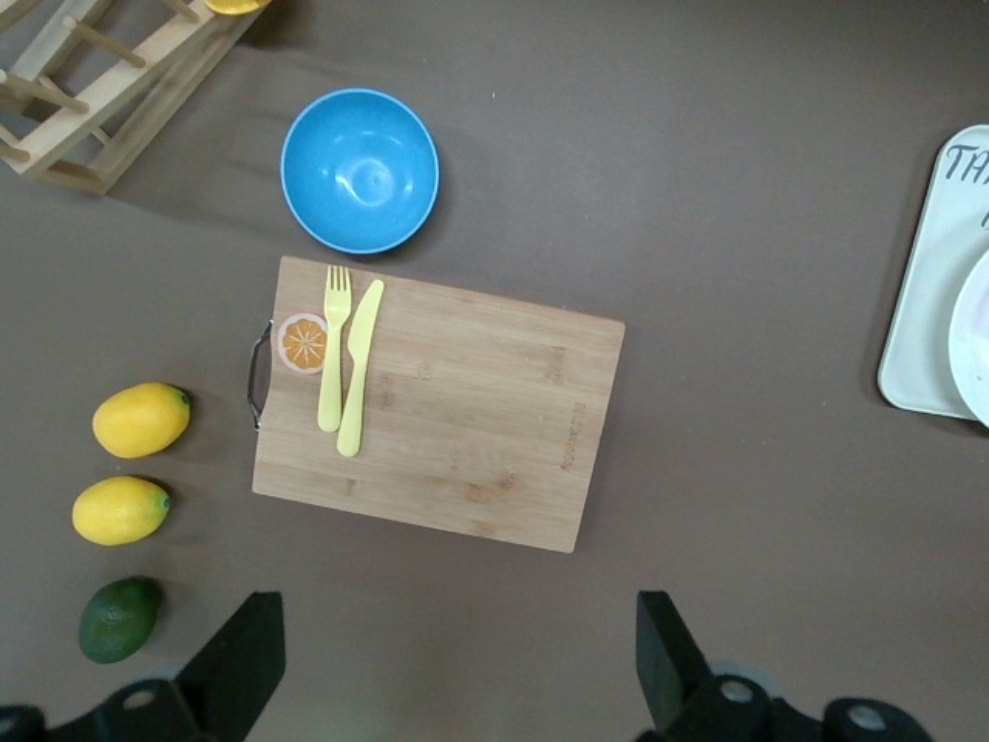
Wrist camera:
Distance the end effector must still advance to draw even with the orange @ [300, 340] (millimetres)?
408 mm.
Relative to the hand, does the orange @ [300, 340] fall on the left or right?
Left.
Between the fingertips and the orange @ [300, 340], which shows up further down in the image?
The fingertips.
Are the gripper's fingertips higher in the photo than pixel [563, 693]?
Yes.
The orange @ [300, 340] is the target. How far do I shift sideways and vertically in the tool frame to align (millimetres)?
Left by 179 mm, up by 61 mm.
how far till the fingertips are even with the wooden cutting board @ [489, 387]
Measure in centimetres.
41.3 cm.
